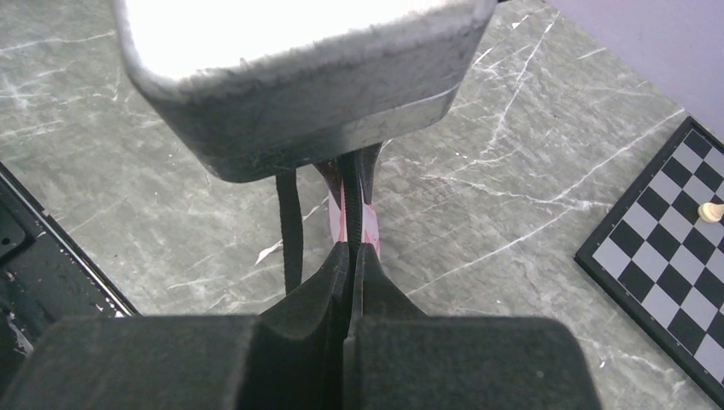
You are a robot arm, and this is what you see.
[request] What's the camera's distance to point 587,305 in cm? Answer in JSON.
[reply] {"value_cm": 41.6}
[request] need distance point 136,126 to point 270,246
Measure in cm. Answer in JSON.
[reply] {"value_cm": 19.7}
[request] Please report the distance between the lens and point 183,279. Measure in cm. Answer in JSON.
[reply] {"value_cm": 35.1}
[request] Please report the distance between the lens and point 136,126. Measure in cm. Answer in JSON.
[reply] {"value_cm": 39.6}
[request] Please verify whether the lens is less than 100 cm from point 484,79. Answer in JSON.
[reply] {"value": true}
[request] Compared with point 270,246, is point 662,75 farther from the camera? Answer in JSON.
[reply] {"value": true}
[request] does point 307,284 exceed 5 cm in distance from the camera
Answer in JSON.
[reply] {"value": true}
